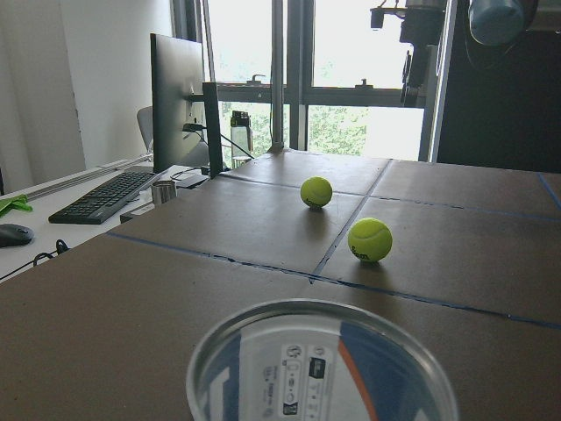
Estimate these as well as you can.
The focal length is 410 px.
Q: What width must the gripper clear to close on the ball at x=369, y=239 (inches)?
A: about 2.6 inches
